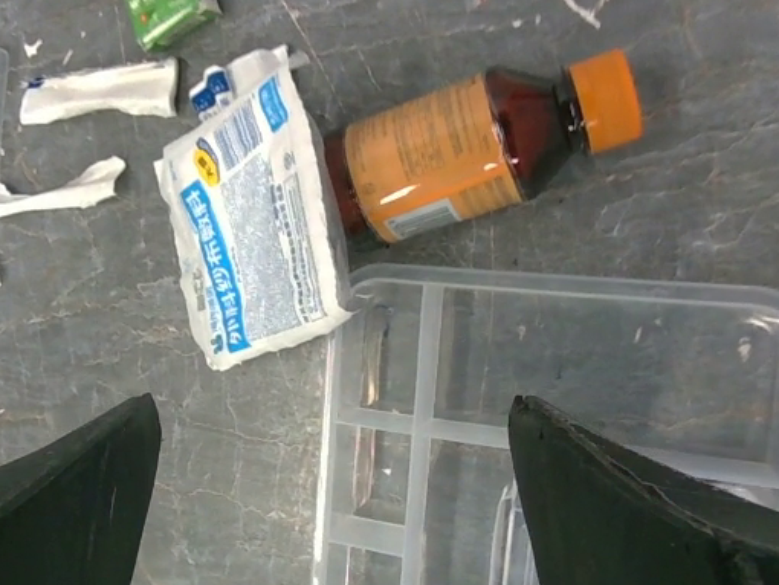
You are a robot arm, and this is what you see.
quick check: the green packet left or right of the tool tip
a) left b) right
a
